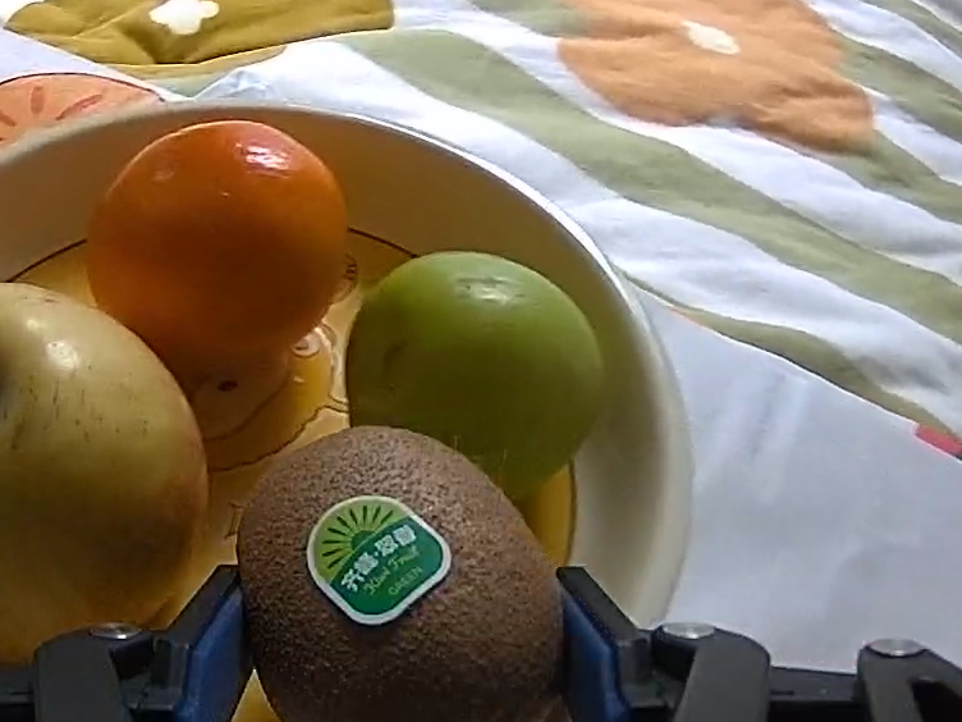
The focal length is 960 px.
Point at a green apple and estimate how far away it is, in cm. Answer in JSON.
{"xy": [470, 351], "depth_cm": 18.5}
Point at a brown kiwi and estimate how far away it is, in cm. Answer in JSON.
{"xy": [434, 691], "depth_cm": 11.6}
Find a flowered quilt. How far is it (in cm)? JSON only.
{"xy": [811, 119], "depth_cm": 65.8}
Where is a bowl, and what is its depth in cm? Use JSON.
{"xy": [8, 218], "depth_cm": 23.9}
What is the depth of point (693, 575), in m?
0.21
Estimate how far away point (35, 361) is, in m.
0.15
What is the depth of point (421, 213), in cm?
25.3
